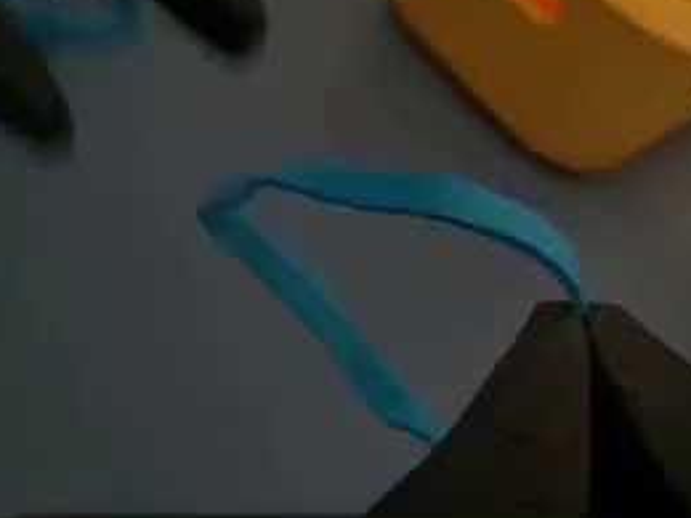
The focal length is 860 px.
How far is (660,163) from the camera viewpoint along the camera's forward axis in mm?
340

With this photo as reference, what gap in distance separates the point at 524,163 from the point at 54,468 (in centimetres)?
18.6

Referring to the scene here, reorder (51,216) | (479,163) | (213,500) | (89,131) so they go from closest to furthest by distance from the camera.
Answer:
(213,500), (51,216), (89,131), (479,163)

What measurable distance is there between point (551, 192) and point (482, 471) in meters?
0.26

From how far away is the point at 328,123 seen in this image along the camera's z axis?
0.969 feet

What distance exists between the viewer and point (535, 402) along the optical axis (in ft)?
0.25

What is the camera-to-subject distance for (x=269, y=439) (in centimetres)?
22.4

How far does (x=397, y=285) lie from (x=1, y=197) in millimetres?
109

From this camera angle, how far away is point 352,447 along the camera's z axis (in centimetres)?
22.8

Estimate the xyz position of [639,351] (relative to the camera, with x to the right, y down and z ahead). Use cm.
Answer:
(3.0, 1.0, 8.5)

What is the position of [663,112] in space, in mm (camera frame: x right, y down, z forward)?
(109, -50, 281)

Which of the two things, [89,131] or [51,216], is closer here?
[51,216]

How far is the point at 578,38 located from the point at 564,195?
0.07 m

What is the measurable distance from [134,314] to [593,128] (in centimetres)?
15.9

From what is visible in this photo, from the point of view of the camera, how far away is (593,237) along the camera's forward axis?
30.1 cm

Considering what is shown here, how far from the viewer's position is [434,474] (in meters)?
0.06

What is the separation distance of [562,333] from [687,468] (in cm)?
3.0

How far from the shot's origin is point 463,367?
0.25m

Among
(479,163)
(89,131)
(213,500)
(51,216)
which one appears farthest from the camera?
(479,163)

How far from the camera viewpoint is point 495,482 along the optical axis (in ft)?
0.20

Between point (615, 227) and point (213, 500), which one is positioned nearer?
point (213, 500)

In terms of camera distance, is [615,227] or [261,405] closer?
[261,405]

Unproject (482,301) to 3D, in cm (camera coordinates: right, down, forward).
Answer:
(4.3, 1.3, 26.9)
